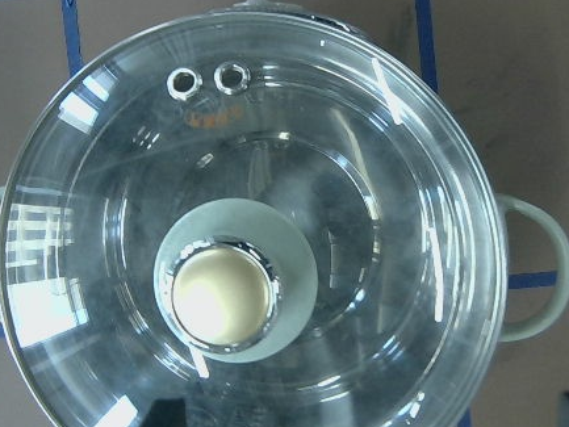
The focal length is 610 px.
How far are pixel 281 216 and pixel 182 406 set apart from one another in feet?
0.394

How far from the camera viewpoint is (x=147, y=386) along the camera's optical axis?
34.3 cm

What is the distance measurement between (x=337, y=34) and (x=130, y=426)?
221 millimetres

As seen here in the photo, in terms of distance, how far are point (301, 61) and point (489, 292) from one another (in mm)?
143

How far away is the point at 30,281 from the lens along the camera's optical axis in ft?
1.020

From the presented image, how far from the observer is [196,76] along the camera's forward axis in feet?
0.986

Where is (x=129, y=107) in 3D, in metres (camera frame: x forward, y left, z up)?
(0.311, 0.078, 0.054)

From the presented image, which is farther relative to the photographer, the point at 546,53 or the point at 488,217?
the point at 546,53

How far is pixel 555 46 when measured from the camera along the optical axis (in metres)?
0.388

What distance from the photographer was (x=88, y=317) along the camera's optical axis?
1.091 feet

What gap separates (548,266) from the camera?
406 millimetres

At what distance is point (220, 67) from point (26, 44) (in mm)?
208

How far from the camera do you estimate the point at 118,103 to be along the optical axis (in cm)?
30.6

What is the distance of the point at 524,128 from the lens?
397 mm

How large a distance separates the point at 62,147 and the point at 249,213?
0.113 meters

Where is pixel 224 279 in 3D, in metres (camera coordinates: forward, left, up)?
(0.230, 0.022, -0.024)

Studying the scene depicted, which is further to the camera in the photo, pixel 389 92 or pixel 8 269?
pixel 8 269

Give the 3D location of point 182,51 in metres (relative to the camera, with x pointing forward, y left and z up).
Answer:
(0.295, 0.050, 0.078)

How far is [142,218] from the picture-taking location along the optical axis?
0.350m

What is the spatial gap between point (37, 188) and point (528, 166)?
0.301 m

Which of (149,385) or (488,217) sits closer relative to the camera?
(488,217)

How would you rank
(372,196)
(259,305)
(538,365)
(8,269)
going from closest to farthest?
(259,305), (8,269), (372,196), (538,365)

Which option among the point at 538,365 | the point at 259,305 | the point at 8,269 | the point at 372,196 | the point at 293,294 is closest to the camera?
the point at 259,305
